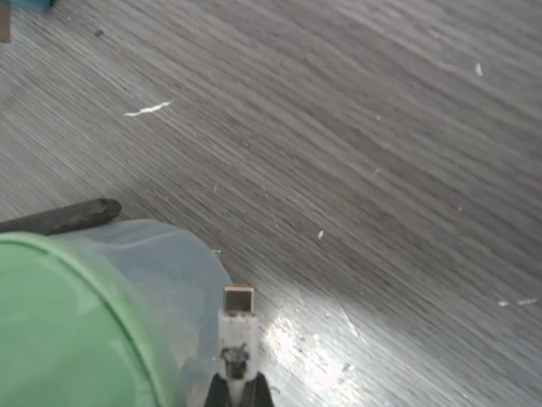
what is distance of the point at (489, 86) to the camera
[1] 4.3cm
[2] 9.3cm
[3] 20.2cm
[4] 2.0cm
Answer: [2]
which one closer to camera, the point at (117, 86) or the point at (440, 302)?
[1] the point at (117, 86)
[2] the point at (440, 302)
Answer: [2]
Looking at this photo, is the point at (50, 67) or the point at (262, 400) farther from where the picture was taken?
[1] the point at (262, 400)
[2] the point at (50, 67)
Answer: [2]
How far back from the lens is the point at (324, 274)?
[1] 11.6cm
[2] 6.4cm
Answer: [1]
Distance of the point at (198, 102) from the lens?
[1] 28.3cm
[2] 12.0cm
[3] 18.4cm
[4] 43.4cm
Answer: [2]
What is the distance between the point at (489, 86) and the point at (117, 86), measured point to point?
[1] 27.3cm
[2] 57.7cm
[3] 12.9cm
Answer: [3]
